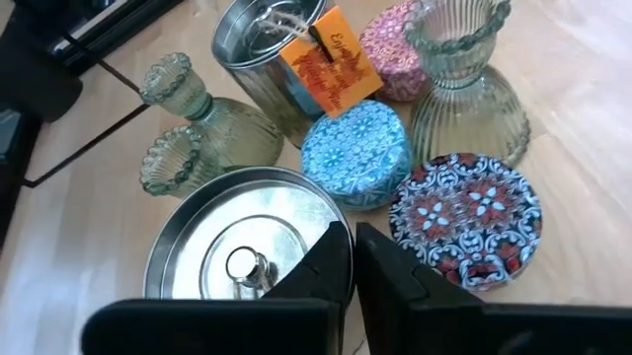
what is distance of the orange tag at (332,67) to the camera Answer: about 17 centimetres
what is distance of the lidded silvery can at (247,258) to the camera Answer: about 11 centimetres
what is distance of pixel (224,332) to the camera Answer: about 4 centimetres
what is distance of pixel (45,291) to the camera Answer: about 31 centimetres
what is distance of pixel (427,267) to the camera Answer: about 7 centimetres
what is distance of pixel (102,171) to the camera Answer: about 35 centimetres
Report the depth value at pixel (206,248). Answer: about 12 centimetres
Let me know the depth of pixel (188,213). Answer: about 13 centimetres
